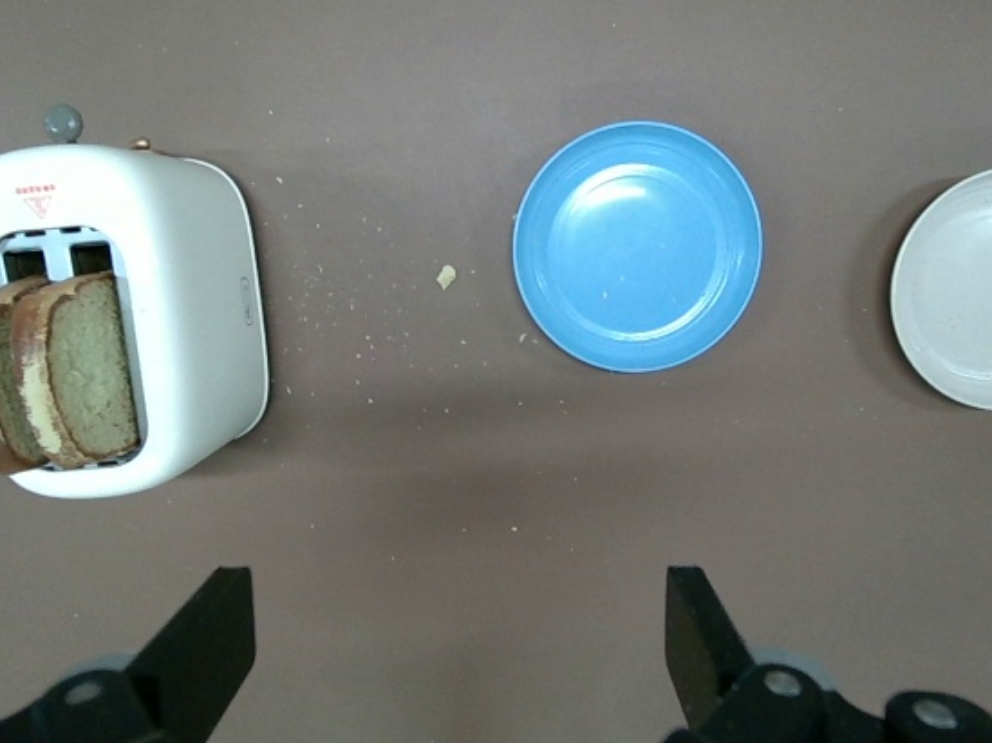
Is it at most 0.1 m in a straight line from the gripper's fingertips to the bread slice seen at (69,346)?
nope

Relative to the bread slice seen at (69,346), where is the toaster seen at (64,210) along the camera's left/right, up/down and forward/back axes?
left by 0.023 m; up by 0.080 m; forward by 0.031 m

